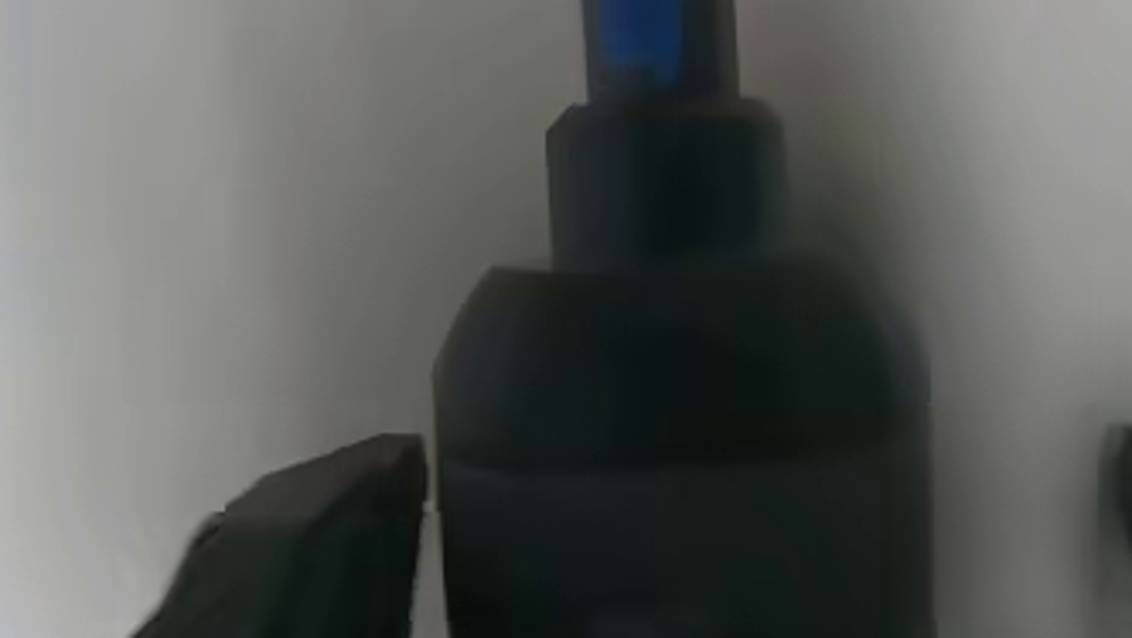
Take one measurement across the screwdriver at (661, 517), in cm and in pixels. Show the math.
True size ~ 3.3 cm
Opposite edges: (440, 527), (933, 505)
Size in pixels = sqrt((933 - 440)**2 + (527 - 505)**2) = 493 px
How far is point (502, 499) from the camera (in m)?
0.084
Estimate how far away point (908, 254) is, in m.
0.102
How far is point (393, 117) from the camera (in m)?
0.105
